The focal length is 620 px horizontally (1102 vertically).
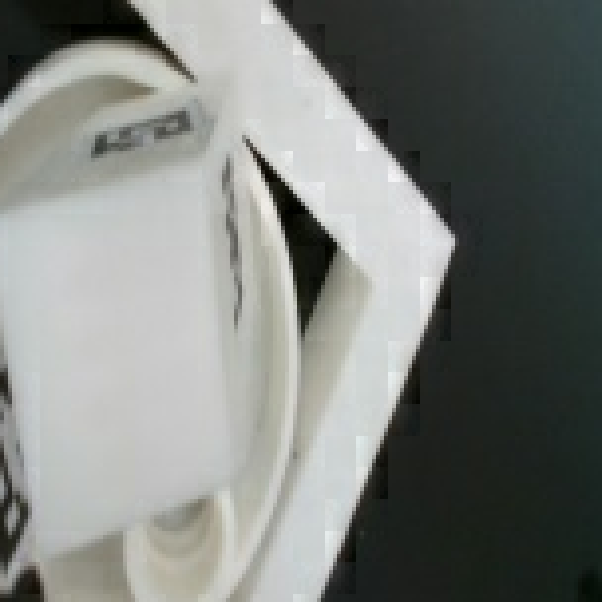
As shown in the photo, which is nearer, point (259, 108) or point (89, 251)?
point (89, 251)

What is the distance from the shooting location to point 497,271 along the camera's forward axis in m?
0.234

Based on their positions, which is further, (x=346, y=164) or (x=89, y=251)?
(x=346, y=164)

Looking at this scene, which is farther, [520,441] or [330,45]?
[520,441]

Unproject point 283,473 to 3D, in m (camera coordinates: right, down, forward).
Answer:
(-0.005, 0.029, 0.187)

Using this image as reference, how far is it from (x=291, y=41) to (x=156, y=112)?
43 mm

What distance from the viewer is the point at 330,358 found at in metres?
0.195

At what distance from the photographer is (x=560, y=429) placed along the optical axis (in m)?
0.255

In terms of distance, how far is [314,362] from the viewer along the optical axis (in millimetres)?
203

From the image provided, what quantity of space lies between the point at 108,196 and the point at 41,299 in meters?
0.014

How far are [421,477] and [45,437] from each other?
16.4cm

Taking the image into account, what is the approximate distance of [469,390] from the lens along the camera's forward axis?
239 mm

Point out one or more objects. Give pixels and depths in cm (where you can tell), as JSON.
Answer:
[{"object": "central leg", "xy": [116, 342], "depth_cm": 10.4}, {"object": "seat", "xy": [9, 184]}]

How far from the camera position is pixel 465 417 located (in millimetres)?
241

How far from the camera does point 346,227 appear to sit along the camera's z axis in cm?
18.2

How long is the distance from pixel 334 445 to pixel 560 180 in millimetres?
108

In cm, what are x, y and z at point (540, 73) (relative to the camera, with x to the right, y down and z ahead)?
(8.4, -4.5, 22.6)

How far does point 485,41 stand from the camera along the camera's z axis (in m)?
0.218
